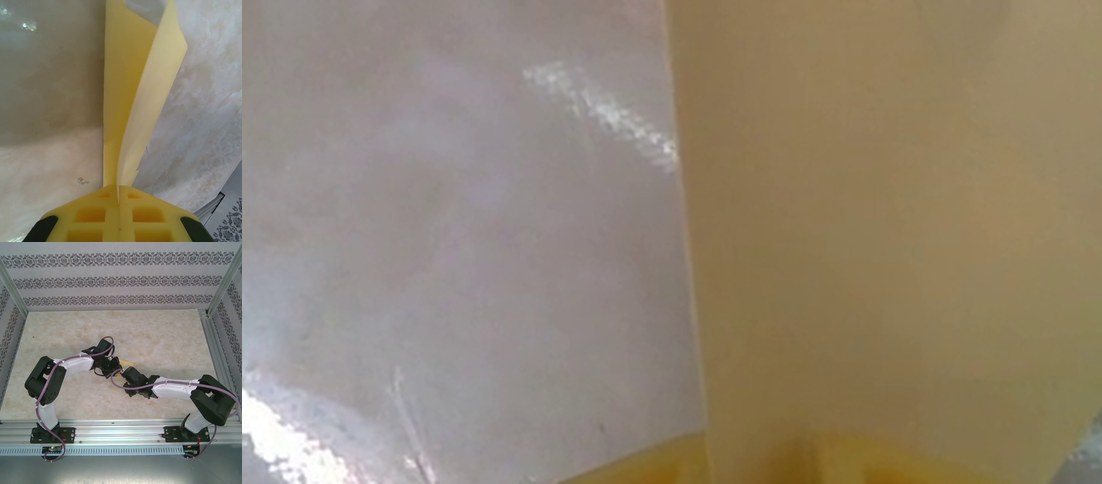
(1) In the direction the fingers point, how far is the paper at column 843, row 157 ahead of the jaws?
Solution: Along where the gripper points, the separation between its tips and the paper at column 843, row 157 is 3.4 centimetres.
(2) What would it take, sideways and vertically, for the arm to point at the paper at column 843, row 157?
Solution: You point straight at the paper at column 843, row 157 after moving 0.8 centimetres to the right and 1.7 centimetres up.
